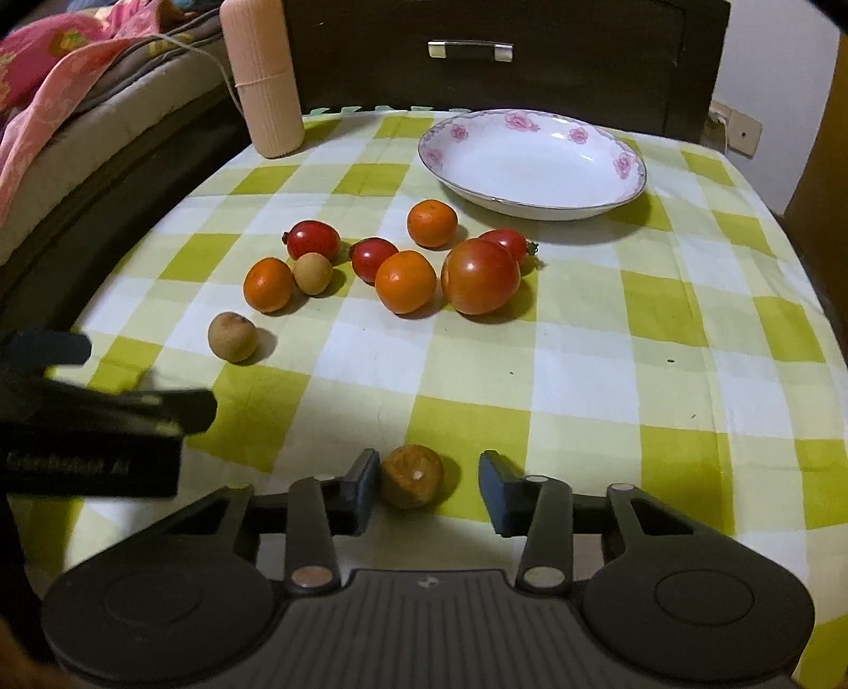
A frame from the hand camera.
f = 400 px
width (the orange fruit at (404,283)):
3.2 centimeters
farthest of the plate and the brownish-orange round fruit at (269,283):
the plate
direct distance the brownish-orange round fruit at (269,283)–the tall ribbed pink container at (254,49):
24.9 centimeters
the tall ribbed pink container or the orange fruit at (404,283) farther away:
the tall ribbed pink container
